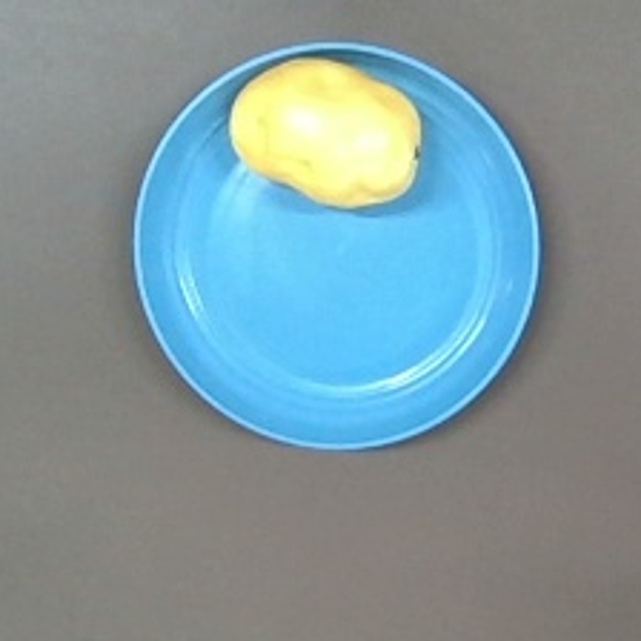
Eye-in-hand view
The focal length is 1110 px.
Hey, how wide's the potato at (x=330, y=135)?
It's about 6.1 centimeters across.

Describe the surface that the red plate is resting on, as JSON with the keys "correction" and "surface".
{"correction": "The plate is blue, not red", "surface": "a plain greyish-brown surface"}

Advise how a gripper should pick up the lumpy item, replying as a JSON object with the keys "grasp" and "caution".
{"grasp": "Close the fingers across its narrower width, near the middle", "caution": "Avoid catching the raised rim close beside it"}

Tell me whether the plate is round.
Yes, the plate is round.

